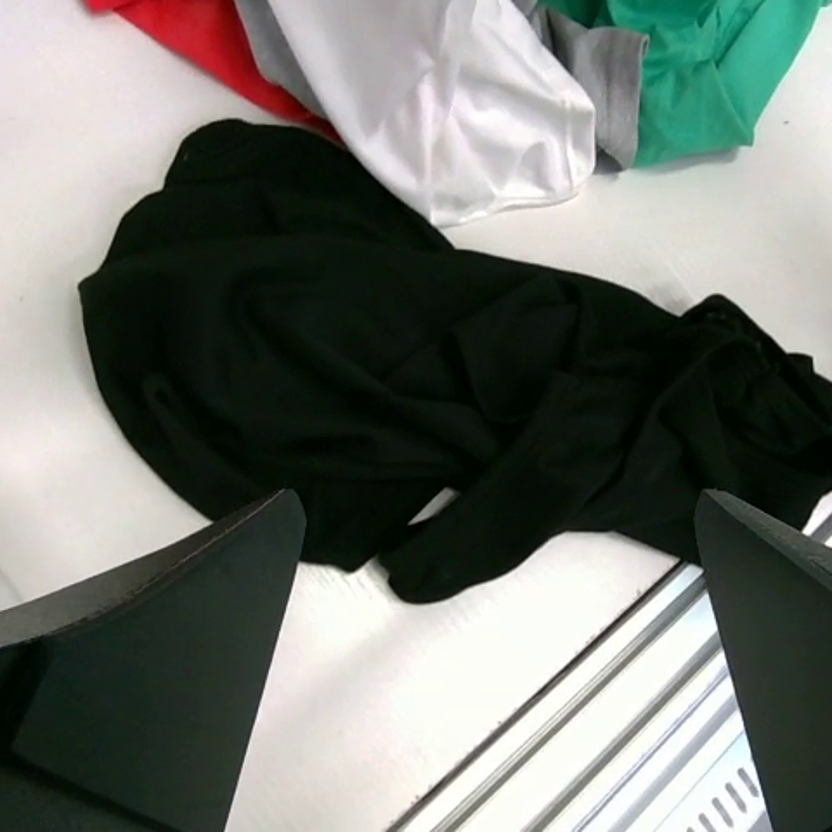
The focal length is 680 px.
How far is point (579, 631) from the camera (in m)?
0.36
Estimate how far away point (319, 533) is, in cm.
31.9
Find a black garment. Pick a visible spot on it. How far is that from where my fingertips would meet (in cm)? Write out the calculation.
Where the fingertips would meet: at (496, 505), depth: about 14.9 cm
Black garment: at (290, 333), depth: about 31.0 cm
Ahead = object depth - fingertip depth = 31.0 - 14.9 = 16.1 cm
Right of the fingertips: about -9.6 cm
Down from the fingertips: about -6.0 cm
Distance = sqrt(ahead^2 + right^2 + down^2) = sqrt(16.1^2 + (-9.6)^2 + (-6.0)^2) = 19.7 cm
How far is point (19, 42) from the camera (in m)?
0.34
